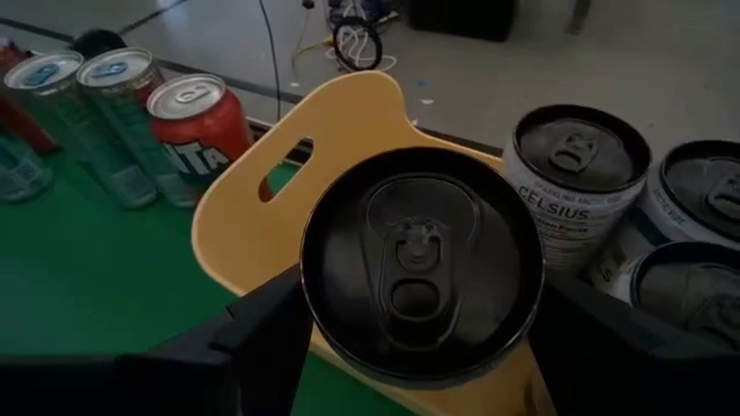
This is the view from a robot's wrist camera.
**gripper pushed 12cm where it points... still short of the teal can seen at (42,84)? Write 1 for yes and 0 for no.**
1

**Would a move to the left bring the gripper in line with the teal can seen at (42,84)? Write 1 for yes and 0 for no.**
1

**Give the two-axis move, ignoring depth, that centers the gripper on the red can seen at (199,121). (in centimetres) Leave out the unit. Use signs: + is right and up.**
[-13, 2]

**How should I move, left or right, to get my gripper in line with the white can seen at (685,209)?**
right

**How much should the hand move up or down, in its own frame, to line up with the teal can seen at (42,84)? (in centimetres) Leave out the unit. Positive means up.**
5

